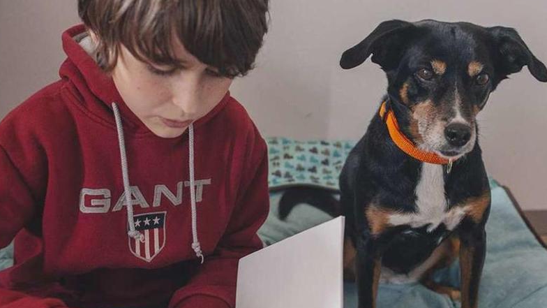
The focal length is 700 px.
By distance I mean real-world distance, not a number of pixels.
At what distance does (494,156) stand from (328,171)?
1.70 ft

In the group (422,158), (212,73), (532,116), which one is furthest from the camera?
(532,116)

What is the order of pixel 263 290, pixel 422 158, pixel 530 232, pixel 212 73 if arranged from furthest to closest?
pixel 530 232 → pixel 422 158 → pixel 263 290 → pixel 212 73

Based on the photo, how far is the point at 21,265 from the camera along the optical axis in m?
1.08

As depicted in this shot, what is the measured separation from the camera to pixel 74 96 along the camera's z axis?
971 mm

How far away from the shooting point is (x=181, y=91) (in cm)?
83

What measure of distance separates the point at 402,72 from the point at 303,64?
0.74 meters

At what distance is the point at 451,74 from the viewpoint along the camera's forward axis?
1.09 m

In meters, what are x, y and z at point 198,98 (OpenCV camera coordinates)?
(-0.09, -0.07, 0.84)

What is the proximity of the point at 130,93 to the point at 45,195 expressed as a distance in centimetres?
24

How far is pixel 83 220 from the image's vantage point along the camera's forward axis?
1.02 metres

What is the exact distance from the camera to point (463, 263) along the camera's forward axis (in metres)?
1.30

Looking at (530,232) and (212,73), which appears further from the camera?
(530,232)

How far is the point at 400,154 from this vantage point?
1192 millimetres

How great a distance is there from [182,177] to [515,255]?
0.86 m

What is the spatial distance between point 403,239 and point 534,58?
0.39 m

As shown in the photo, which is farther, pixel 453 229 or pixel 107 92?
pixel 453 229

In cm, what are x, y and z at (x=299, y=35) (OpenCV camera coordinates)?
(7, -31, 182)

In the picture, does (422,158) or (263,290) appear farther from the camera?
(422,158)

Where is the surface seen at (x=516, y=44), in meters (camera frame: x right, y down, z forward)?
(0.40, -0.18, 1.14)

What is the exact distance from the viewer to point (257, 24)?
83 centimetres

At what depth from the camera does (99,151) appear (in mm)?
999

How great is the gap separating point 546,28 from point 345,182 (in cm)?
82
